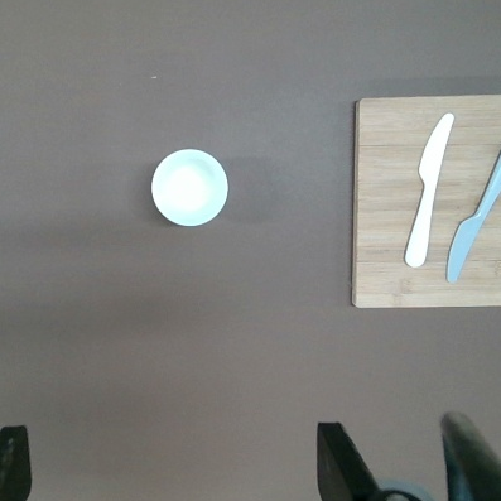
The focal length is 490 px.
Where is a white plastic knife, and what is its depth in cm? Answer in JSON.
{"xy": [436, 147], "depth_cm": 53.7}
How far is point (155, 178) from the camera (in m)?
0.503
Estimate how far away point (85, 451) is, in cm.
61.7
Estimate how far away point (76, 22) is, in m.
0.545
